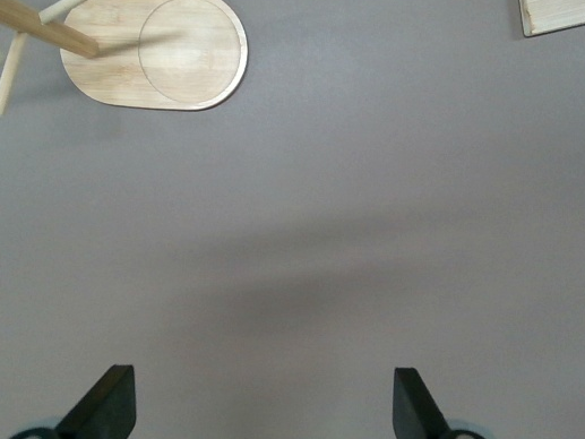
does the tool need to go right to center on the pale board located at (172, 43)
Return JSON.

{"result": false}

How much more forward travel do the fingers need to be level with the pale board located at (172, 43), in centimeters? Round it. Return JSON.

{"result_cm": 37}

